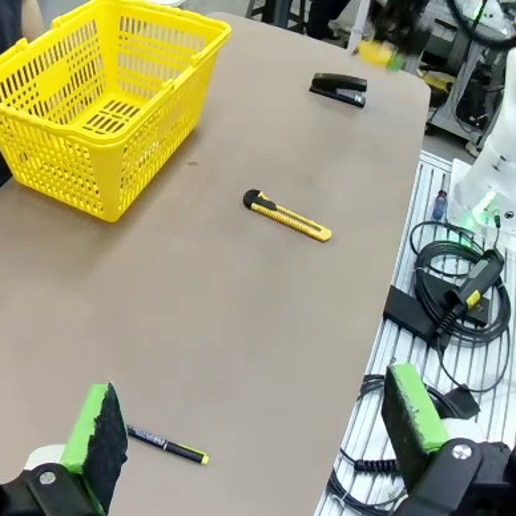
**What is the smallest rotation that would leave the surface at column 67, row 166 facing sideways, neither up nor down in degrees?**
10°

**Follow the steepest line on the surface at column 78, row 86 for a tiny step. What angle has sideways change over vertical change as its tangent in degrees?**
5°

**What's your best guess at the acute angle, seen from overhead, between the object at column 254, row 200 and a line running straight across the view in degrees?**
29°

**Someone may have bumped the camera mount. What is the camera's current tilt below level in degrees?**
52°

